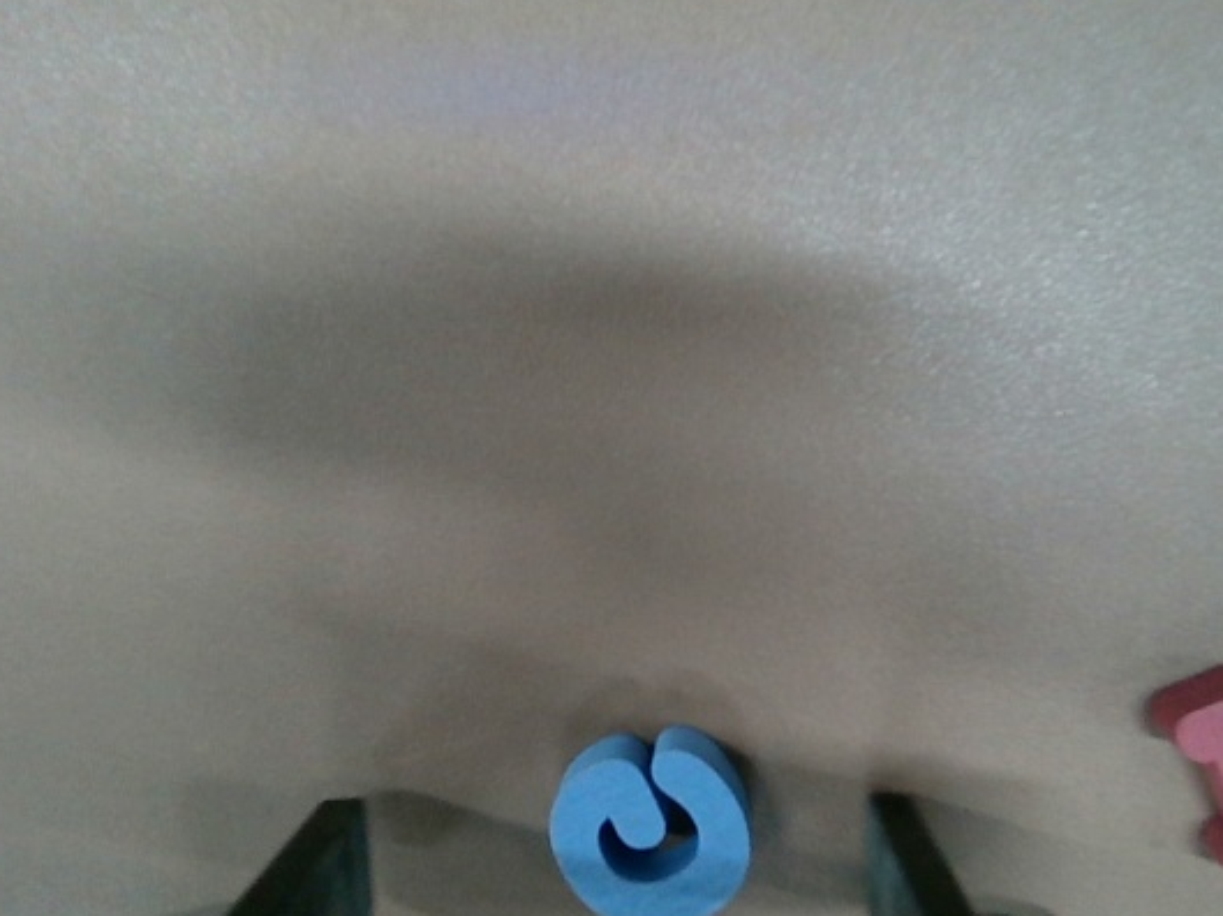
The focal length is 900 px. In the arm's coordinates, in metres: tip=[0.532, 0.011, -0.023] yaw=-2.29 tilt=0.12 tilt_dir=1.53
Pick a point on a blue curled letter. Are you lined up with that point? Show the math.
Blue curled letter: pixel (650, 829)
Going straight down, the gripper lands at: (616, 815)
Offset right in the image ≈ 0.008 m
Offset up in the image ≈ 0.010 m
Image right, in the arm's axes = (cos(yaw), sin(yaw)) = (cos(-2.29), sin(-2.29)) = (-0.659, -0.752)
Image up, in the arm's axes = (-sin(yaw), cos(yaw)) = (0.752, -0.659)
Move = offset right × image right + offset up × image up = 0.008 × (-0.659, -0.752) + 0.010 × (0.752, -0.659) = (0.002, -0.013) m
New position = tip + move = (0.532, 0.011) + (0.002, -0.013) = (0.534, -0.002) m
Length of the move = √(0.002² + (-0.013)²) = 0.013 m
Lined up (within 0.02 m)? 0.013 < 0.02, so yes
